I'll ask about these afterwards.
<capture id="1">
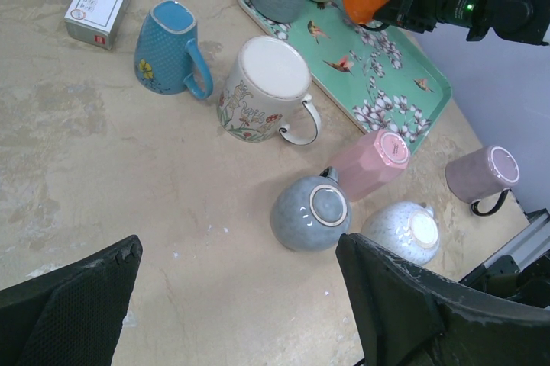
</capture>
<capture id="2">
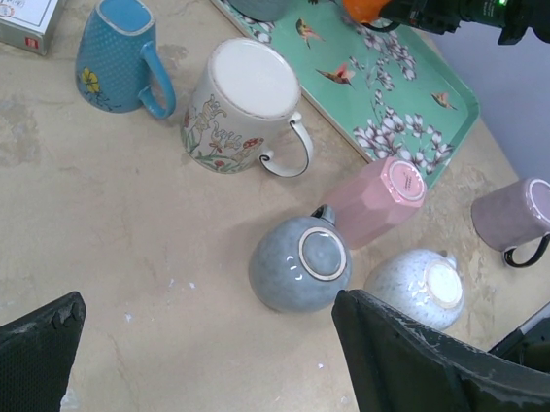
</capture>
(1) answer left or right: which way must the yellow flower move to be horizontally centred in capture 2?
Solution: right
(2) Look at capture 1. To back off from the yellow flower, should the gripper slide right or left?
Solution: right
